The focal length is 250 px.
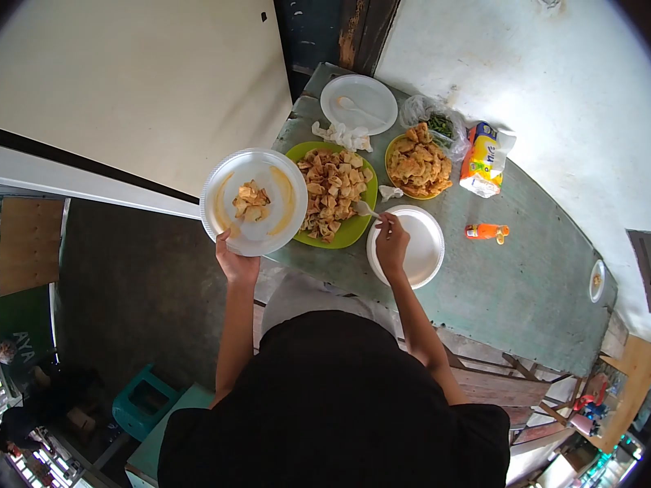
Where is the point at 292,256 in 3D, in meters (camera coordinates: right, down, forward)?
(-0.080, 0.030, 0.612)

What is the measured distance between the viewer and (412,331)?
16.15 inches

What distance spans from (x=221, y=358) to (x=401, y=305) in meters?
0.346

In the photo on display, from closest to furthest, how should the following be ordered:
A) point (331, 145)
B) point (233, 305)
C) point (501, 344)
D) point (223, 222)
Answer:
point (233, 305) < point (223, 222) < point (331, 145) < point (501, 344)

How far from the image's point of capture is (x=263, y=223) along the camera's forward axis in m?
0.463

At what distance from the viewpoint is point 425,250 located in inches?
24.98

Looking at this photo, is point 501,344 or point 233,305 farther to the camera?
point 501,344

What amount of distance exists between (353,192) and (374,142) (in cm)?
17.9

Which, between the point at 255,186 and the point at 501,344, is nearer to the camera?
the point at 255,186

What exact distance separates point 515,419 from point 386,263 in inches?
60.86

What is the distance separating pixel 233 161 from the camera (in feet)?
1.452

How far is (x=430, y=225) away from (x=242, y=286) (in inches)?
18.49

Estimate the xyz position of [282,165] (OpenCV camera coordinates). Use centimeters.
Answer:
(-8.1, -15.0, 45.8)

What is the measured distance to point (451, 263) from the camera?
0.629 m

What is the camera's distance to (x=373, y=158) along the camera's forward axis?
0.624 meters

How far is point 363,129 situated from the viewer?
56.1 centimetres

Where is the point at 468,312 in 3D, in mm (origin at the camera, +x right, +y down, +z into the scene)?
(426, 200, 636)

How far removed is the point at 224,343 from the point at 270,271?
3.076 ft

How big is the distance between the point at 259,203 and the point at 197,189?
0.142m

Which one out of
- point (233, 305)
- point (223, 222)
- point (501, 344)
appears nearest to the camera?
point (233, 305)

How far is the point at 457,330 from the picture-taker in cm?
63.5

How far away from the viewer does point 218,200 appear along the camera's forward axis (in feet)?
1.511
